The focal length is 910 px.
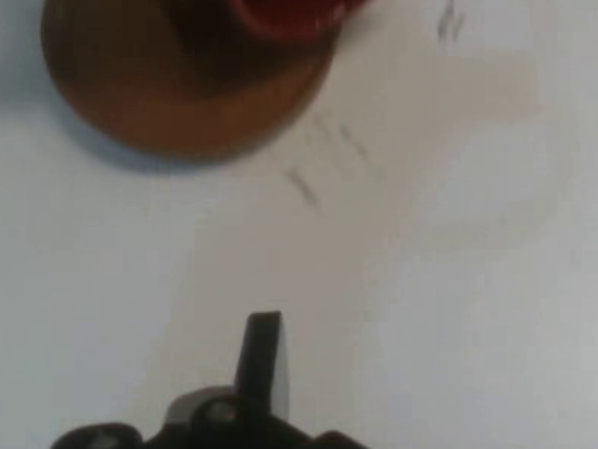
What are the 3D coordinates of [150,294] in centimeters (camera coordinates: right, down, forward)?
(-6.7, 3.1, 41.6)

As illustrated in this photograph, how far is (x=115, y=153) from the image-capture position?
1.440 feet

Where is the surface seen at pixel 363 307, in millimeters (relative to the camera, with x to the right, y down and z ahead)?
(28, 37, 404)

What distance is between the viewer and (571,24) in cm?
43.7

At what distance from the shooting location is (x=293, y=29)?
0.398m

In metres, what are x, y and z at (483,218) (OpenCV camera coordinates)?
(0.083, -0.003, 0.411)

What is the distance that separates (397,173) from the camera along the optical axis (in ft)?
1.383

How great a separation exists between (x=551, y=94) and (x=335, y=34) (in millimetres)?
107

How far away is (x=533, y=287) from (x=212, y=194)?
0.498 feet

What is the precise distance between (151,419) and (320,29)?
186mm

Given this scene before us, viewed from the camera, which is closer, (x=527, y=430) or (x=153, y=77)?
(x=527, y=430)

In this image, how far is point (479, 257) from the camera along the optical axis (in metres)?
0.405

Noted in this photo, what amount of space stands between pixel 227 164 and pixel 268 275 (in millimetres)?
59

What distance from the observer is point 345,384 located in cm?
39.4

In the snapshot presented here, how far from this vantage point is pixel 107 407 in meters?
0.401

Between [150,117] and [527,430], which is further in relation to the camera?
[150,117]

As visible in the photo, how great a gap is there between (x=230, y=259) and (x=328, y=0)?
126mm

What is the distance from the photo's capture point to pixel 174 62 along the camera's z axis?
44.4 cm

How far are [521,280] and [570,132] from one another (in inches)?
2.96

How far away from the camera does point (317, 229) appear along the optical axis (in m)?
0.417
